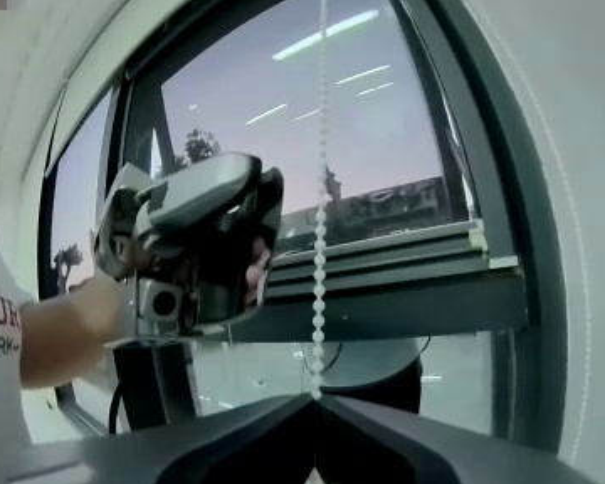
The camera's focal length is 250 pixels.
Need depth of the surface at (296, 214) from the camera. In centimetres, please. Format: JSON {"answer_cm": 41.0}
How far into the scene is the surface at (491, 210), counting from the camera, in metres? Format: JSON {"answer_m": 0.244}
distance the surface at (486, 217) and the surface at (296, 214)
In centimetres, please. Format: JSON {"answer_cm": 27.0}
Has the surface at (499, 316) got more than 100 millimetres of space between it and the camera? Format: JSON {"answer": true}
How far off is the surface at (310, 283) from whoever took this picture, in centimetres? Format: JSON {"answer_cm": 34.6}
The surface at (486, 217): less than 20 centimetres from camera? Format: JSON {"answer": false}
